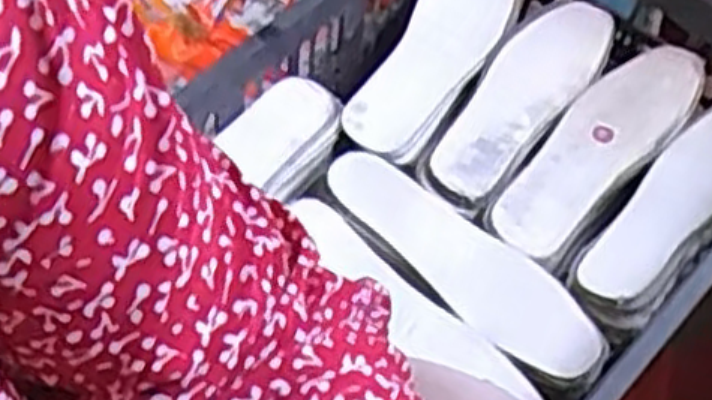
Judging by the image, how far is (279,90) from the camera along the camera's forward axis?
0.798m

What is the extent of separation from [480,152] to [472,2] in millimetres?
155

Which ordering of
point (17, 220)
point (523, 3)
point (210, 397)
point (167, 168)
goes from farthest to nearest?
point (523, 3), point (210, 397), point (167, 168), point (17, 220)

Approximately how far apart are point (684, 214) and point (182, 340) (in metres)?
0.535

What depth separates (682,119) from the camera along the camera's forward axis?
33.11 inches

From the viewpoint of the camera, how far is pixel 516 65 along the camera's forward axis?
2.771 feet

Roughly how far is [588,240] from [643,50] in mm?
212

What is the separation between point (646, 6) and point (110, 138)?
689 mm

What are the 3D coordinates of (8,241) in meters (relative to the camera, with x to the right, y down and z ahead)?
(-0.084, 0.010, 0.247)

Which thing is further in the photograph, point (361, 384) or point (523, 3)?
point (523, 3)

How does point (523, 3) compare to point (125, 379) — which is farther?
point (523, 3)

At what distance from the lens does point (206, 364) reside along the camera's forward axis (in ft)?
0.985

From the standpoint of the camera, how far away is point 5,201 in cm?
24.1

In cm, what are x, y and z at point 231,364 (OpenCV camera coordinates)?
(-3.7, 4.9, 30.7)

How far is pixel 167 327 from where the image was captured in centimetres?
28.5

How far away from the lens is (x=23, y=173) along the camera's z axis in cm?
24.1

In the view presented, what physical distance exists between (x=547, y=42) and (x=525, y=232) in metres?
0.184

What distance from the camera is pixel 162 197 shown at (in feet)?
0.891

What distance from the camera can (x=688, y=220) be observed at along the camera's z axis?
0.746 meters

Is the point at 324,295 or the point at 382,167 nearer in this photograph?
the point at 324,295

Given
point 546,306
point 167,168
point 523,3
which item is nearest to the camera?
point 167,168

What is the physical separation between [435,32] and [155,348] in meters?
0.637

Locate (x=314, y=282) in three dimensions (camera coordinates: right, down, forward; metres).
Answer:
(-0.014, 0.027, 0.337)
